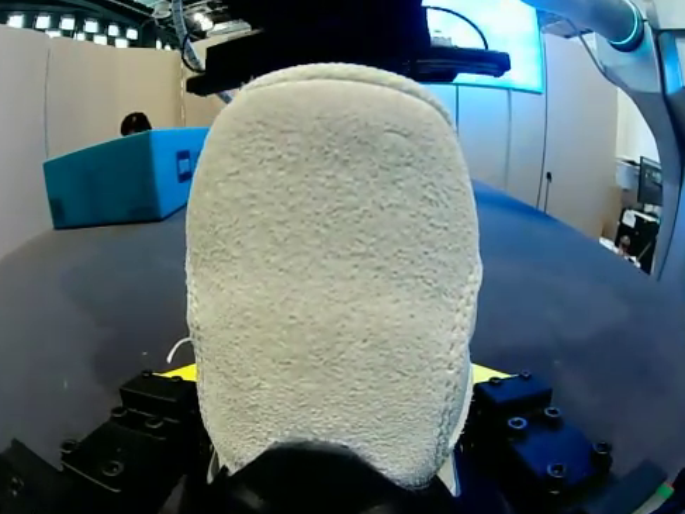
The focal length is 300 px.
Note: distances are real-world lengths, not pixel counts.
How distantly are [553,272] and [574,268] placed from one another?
39mm

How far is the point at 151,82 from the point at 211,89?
2.890 metres

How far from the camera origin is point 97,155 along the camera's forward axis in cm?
33.5

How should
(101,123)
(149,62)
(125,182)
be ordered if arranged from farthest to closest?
(149,62), (101,123), (125,182)

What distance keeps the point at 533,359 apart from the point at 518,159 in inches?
95.78

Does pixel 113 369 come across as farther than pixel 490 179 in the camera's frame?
No

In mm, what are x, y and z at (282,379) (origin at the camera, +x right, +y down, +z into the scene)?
(-11, 23, 52)

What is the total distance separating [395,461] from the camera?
0.052 metres

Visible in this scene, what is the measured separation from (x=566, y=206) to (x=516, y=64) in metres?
1.442

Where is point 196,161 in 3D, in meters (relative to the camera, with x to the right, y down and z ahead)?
(-0.286, -0.185, 0.510)

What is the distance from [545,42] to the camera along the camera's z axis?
154.1cm

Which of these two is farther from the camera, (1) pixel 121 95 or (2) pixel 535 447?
(1) pixel 121 95

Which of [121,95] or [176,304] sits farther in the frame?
[121,95]

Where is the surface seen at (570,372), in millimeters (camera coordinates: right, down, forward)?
(132, 68, 125)

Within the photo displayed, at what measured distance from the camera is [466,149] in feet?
6.627

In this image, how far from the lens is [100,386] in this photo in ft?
0.371

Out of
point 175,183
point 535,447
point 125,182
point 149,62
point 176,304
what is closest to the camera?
point 535,447

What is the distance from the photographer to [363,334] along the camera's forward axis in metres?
0.052

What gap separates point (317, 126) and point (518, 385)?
0.268ft

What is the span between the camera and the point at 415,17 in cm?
8.0

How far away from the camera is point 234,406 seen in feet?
0.178

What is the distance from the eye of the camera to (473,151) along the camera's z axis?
2005 millimetres

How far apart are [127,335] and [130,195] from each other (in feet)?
1.060
